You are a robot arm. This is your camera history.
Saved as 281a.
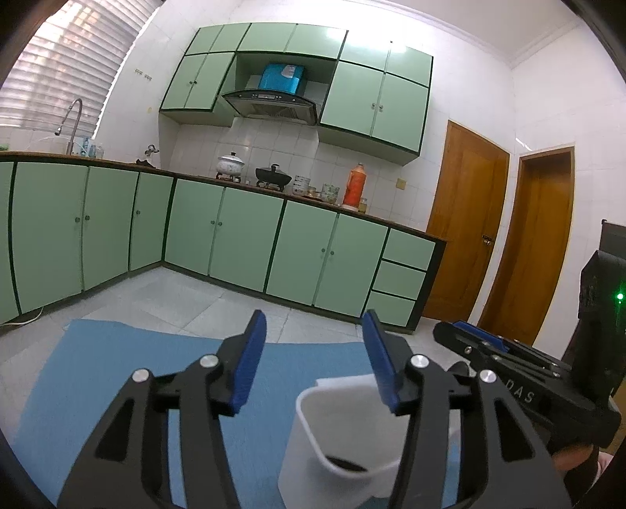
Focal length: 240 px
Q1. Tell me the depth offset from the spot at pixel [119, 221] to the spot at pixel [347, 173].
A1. It's 0.96 meters farther away.

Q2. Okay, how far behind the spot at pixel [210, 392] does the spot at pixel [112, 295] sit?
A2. Depth difference is 1.02 meters.

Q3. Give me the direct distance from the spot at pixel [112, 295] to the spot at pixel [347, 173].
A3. It's about 2.10 meters.

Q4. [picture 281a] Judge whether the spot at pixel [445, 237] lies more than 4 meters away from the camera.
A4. no

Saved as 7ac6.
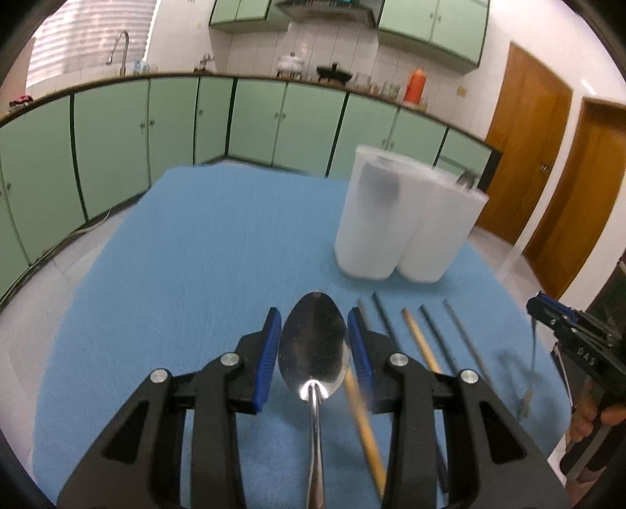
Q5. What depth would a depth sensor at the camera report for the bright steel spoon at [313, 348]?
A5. It's about 0.11 meters away.

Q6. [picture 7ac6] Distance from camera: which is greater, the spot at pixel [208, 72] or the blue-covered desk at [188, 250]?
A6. The spot at pixel [208, 72] is the more distant one.

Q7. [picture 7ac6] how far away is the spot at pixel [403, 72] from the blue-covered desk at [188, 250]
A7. They're about 2.30 meters apart.

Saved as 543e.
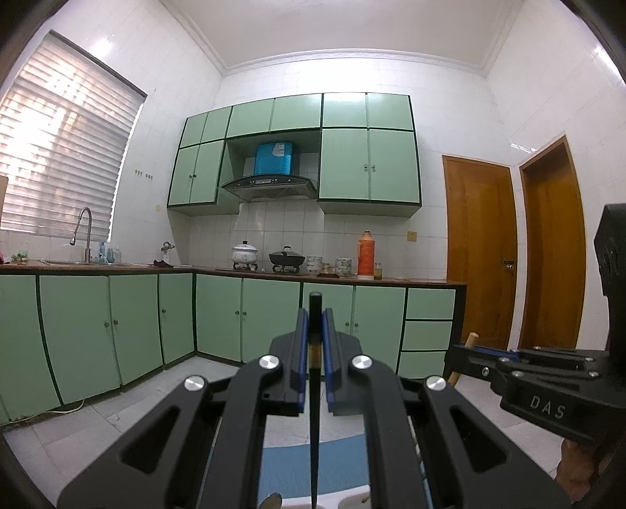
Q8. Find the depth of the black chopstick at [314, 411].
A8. Maybe 0.12 meters.

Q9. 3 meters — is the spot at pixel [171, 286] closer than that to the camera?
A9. yes

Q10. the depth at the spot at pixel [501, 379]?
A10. Looks like 0.08 meters.

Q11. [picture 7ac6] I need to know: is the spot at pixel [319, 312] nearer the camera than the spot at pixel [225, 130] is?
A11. yes

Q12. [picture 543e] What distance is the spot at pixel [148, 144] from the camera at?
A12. Roughly 1.69 meters from the viewpoint.

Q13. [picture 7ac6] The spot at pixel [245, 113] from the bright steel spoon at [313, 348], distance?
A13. Around 2.08 meters, point to point.

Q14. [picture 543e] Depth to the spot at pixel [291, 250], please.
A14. That's 2.01 meters.

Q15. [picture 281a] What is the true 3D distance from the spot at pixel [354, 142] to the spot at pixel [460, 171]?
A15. ~1.16 meters

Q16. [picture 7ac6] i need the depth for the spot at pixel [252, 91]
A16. The spot at pixel [252, 91] sits about 1.55 meters away.

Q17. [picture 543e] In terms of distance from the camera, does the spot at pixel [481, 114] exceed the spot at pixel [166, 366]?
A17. yes

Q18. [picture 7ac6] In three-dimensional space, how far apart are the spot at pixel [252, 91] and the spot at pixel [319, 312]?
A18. It's about 2.04 meters.

